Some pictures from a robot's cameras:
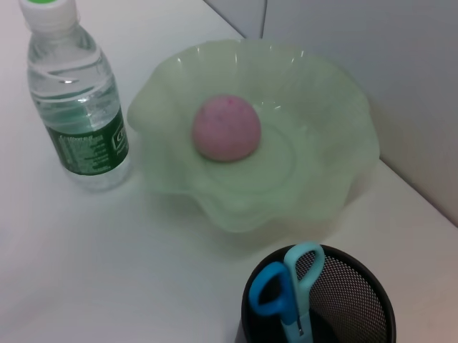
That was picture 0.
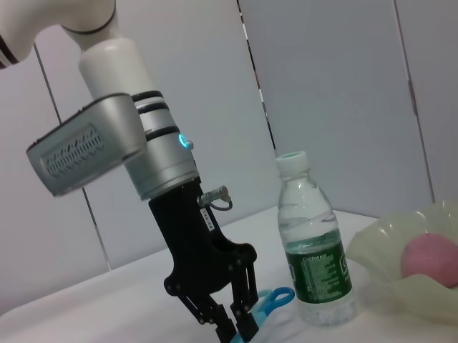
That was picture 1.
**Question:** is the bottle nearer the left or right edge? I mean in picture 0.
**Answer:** left

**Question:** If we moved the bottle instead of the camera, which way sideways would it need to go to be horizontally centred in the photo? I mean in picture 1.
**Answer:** left

